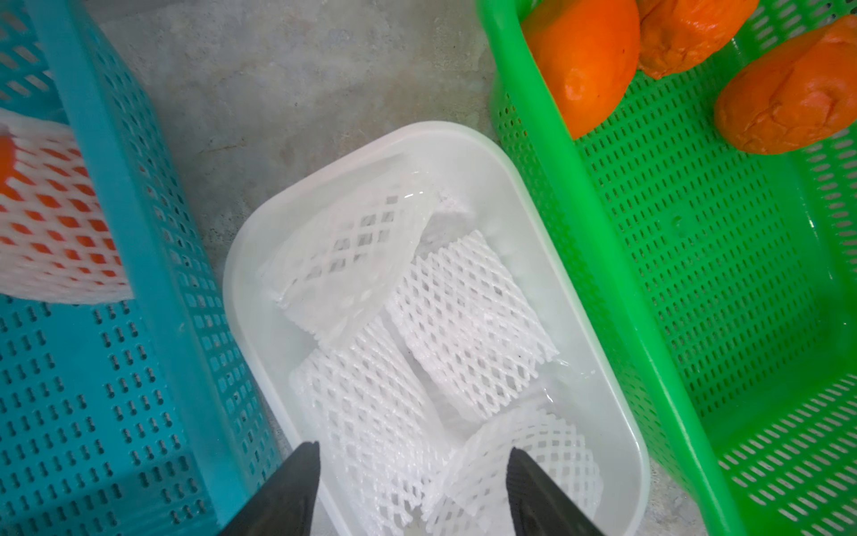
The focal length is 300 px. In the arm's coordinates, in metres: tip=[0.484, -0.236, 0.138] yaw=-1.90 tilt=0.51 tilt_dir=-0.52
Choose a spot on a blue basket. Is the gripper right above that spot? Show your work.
Blue basket: pixel (138, 447)
Going straight down, the gripper lands at: (402, 381)
Offset right in the image ≈ -0.168 m
Offset up in the image ≈ -0.046 m
Image right, in the arm's axes = (cos(yaw), sin(yaw)) = (cos(-1.90), sin(-1.90)) = (-0.323, -0.946)
Image up, in the arm's axes = (-sin(yaw), cos(yaw)) = (0.946, -0.323)
Move = offset right × image right + offset up × image up = -0.168 × (-0.323, -0.946) + (-0.046) × (0.946, -0.323) = (0.011, 0.174) m
New position = tip + move = (0.484, -0.236) + (0.011, 0.174) = (0.495, -0.062) m
Distance to move = √(0.011² + 0.174²) = 0.174 m
Lined up (within 0.02 m)? 0.174 ≥ 0.02, so no
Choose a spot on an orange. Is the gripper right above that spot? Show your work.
Orange: pixel (581, 36)
Going straight down, the gripper lands at: (402, 381)
Offset right in the image ≈ 0.089 m
Offset up in the image ≈ 0.167 m
Image right, in the arm's axes = (cos(yaw), sin(yaw)) = (cos(-1.90), sin(-1.90)) = (-0.323, -0.946)
Image up, in the arm's axes = (-sin(yaw), cos(yaw)) = (0.946, -0.323)
Move = offset right × image right + offset up × image up = 0.089 × (-0.323, -0.946) + 0.167 × (0.946, -0.323) = (0.129, -0.138) m
New position = tip + move = (0.484, -0.236) + (0.129, -0.138) = (0.613, -0.374) m
Distance to move = √(0.129² + (-0.138)²) = 0.189 m
Lined up (within 0.02 m)? 0.189 ≥ 0.02, so no
